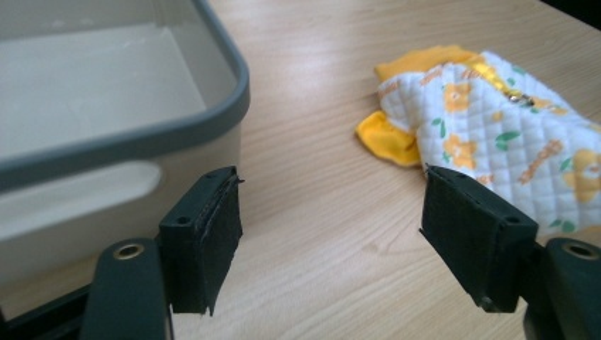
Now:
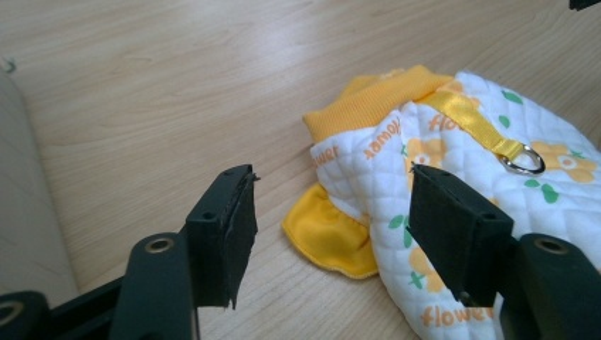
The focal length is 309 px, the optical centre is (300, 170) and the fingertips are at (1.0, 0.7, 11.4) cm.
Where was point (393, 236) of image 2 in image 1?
[433, 129]
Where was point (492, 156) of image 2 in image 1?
[501, 94]
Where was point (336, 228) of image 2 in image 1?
[392, 134]
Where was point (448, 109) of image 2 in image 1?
[474, 68]
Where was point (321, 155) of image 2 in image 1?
[387, 87]
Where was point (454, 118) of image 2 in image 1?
[478, 73]
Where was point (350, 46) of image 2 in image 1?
[402, 41]
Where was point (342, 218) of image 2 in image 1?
[396, 131]
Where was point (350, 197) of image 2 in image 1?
[403, 117]
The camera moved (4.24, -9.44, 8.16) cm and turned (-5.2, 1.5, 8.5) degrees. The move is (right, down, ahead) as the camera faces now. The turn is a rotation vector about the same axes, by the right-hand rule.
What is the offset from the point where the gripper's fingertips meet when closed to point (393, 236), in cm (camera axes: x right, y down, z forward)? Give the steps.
Match in image 1: (433, 129)
Lens distortion: small
Without the rotation = (433, 129) rotated by (5.2, -1.5, -8.5) degrees = (416, 82)
Parallax in y = 82 - 236 = -154 px
Pixels from centre = 82 - 170 = -88 px
Depth = (focal length * move down - pixels from centre * move ahead) / parallax = (309 * (-9.44) - (-88) * 8.16) / (-154) = (-2916.96 - (-718.08)) / (-154) = -2198.88 / (-154) = 14.3 cm
Right of the camera = (x - centre x) * depth / focal length = (393 - 300) * 14.3 / 309 = 4.3 cm
Down from the camera = (y - centre y) * depth / focal length = (236 - 170) * 14.3 / 309 = 3.1 cm
From the fingertips = (right, down, depth) - fingertips = (4.3, 3.1, 14.3) - (1.0, 0.7, 11.4) = (3.3, 2.4, 2.9) cm
Would the fingertips close on that exact spot? no
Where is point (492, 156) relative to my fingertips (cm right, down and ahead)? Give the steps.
Match in image 1: (501, 94)
Lens distortion: small
Without the rotation = (501, 94) rotated by (5.2, -1.5, -8.5) degrees = (480, 36)
Parallax in y = 36 - 156 = -120 px
Pixels from centre = 36 - 170 = -134 px
Depth = (focal length * move down - pixels from centre * move ahead) / parallax = (309 * (-9.44) - (-134) * 8.16) / (-120) = (-2916.96 - (-1093.44)) / (-120) = -1823.52 / (-120) = 15.2 cm
Right of the camera = (x - centre x) * depth / focal length = (492 - 300) * 15.2 / 309 = 9.4 cm
Down from the camera = (y - centre y) * depth / focal length = (156 - 170) * 15.2 / 309 = -0.7 cm
From the fingertips = (right, down, depth) - fingertips = (9.4, -0.7, 15.2) - (1.0, 0.7, 11.4) = (8.4, -1.4, 3.8) cm
Would the fingertips close on that exact spot? no
